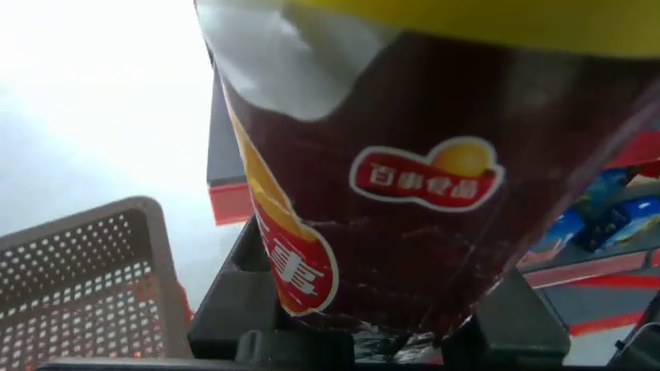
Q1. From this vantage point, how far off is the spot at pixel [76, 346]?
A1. The depth is 35.6 centimeters.

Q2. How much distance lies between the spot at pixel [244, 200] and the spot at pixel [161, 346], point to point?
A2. Roughly 18.6 centimeters in a straight line.

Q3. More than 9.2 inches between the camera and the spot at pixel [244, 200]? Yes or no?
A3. yes

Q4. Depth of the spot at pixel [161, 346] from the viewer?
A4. Its depth is about 35.9 centimeters.

